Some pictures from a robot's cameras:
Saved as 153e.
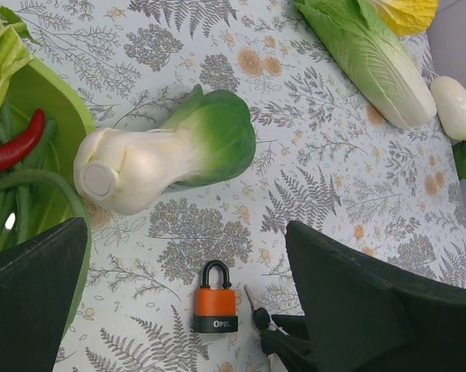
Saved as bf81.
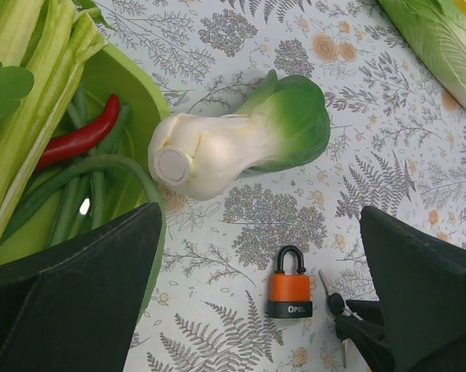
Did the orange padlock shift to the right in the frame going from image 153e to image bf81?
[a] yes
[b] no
[a]
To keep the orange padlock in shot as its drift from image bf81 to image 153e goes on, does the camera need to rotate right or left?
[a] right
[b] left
[b]
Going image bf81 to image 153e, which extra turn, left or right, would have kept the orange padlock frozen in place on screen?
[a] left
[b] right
[a]
